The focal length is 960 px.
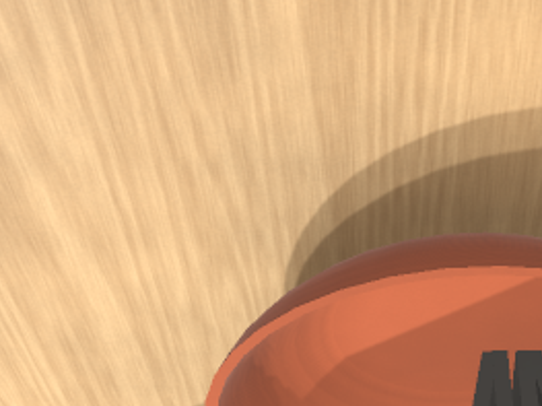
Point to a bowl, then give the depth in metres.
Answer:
(411, 365), 0.278 metres

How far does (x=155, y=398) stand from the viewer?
307 millimetres

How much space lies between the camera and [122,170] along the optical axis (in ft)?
0.75

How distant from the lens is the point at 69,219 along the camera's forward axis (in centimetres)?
24.2

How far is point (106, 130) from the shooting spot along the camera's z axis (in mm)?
218

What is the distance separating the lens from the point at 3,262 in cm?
25.7
